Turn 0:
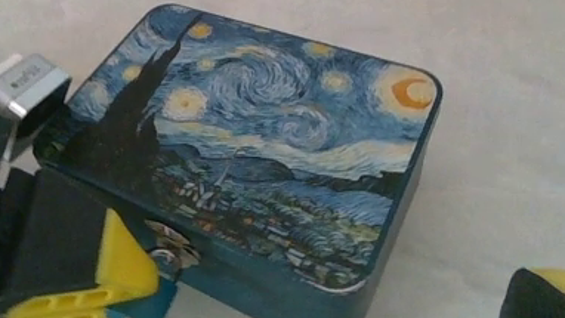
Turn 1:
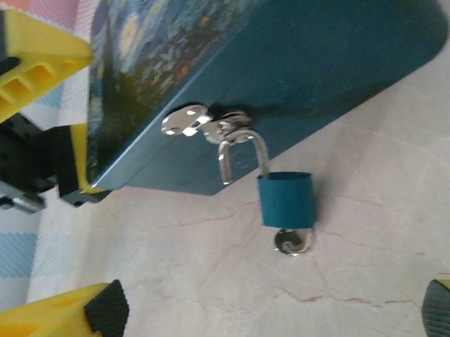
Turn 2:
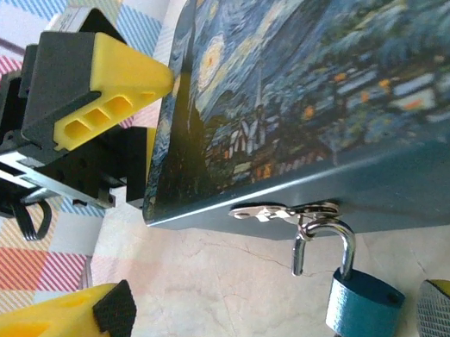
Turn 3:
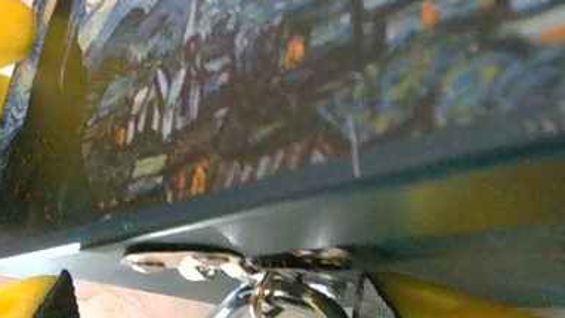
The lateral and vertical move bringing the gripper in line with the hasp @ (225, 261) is 0.2 centimeters to the right and 1.1 centimeters up.
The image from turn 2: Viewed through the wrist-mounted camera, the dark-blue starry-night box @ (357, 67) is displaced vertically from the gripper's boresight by 6.1 centimeters up.
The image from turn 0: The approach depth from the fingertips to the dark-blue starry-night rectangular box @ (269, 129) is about 17.2 centimeters.
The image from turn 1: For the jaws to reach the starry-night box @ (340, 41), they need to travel 2.2 centimeters to the right, 6.2 centimeters up and 5.0 centimeters forward.
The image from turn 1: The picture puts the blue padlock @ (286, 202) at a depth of 14.5 centimeters.
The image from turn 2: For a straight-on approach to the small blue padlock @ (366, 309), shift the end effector 3.3 centimeters to the right and 2.1 centimeters down.
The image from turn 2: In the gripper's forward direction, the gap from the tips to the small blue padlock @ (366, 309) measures 1.6 centimeters.
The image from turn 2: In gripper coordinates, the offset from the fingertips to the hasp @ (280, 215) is 0.2 centimeters to the right, 1.7 centimeters up and 1.6 centimeters forward.
